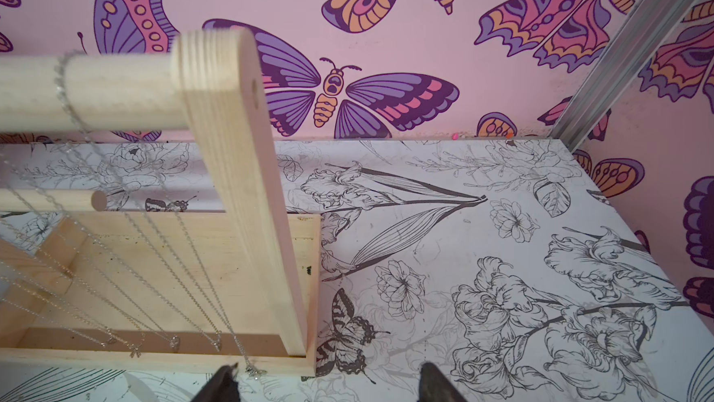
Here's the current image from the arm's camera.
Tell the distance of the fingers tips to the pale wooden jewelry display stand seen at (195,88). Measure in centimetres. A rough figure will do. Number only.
9
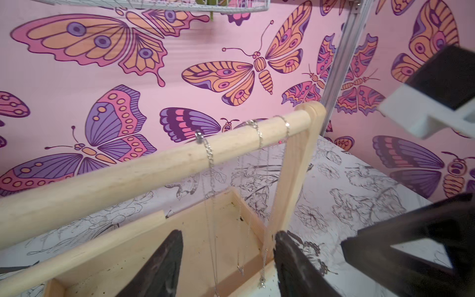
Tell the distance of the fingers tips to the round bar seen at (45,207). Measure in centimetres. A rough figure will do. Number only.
9
